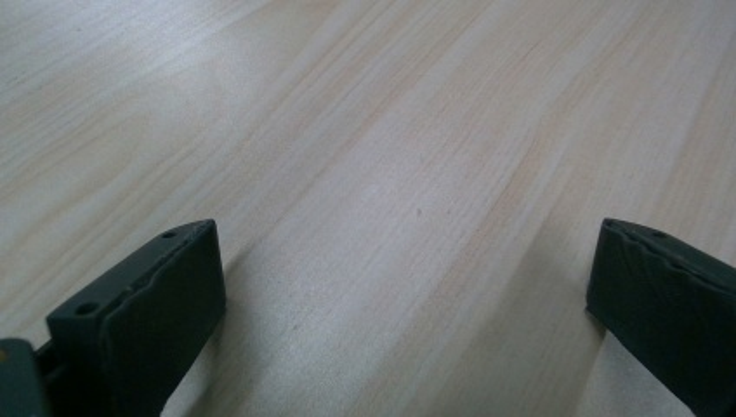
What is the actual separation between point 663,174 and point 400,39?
0.324ft

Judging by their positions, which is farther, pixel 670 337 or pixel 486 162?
pixel 486 162

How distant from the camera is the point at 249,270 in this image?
0.333ft

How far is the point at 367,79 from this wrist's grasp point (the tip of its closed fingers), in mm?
57

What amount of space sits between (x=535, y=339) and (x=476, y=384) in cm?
1.9

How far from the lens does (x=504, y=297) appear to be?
0.10 meters

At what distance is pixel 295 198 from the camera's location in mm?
111

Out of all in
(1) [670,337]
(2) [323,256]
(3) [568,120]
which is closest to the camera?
(1) [670,337]

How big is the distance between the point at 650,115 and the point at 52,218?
0.622ft

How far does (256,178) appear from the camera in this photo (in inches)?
4.48

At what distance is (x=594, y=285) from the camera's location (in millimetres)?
86

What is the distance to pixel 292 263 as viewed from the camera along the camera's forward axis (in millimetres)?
102

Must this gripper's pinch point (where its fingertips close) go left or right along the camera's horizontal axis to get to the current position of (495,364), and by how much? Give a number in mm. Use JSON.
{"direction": "right", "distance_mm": 21}

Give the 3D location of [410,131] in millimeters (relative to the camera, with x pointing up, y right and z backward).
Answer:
(25, 14, -122)

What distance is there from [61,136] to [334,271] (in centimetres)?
9.9

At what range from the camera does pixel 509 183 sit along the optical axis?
4.48 inches

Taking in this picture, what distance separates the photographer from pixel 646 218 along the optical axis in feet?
0.36

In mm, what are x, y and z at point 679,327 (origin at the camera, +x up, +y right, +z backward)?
(-21, 54, -65)

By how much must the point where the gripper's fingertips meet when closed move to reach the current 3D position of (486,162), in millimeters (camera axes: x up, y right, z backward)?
(22, 27, -3)

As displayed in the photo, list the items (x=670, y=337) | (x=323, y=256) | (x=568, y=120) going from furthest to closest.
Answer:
(x=568, y=120)
(x=323, y=256)
(x=670, y=337)

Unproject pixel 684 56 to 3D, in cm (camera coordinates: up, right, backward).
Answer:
(5.6, 11.7, -13.8)

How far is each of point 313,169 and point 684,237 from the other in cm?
10.9

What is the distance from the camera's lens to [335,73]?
0.13 metres

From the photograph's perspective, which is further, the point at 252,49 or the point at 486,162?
the point at 252,49

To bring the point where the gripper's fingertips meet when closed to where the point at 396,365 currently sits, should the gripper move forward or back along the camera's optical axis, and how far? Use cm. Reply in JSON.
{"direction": "back", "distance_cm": 2.2}

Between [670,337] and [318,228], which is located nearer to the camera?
[670,337]

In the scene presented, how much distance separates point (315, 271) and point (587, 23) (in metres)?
0.14
